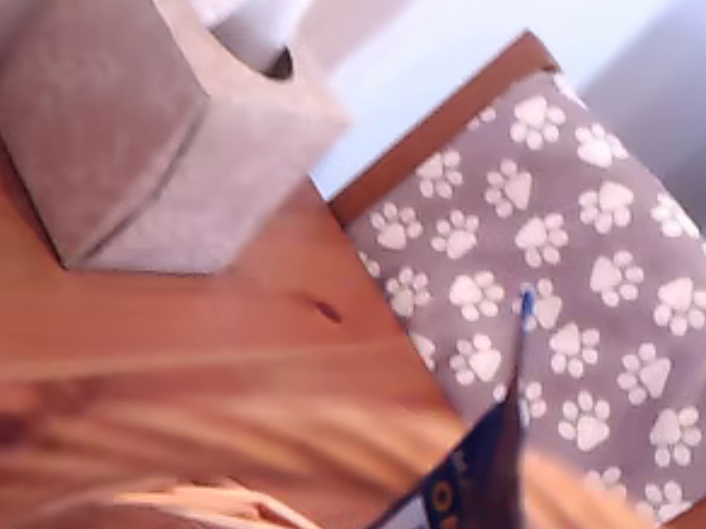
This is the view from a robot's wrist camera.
### Between the tissue box located at column 160, row 100 and the paw-print cushion located at column 617, row 320, which is further from where the shot was taken?
The paw-print cushion, by depth.

### Between pixel column 22, row 146 and pixel column 431, row 150, which is further from where the shot was taken?
Pixel column 431, row 150, by depth.

### Between pixel column 305, row 158 and pixel column 322, row 242, which is further from where the shot was taken?
Pixel column 322, row 242, by depth.

### Between pixel column 22, row 83 and pixel column 460, row 13, which is further from where the shot was taken?
Pixel column 460, row 13, by depth.

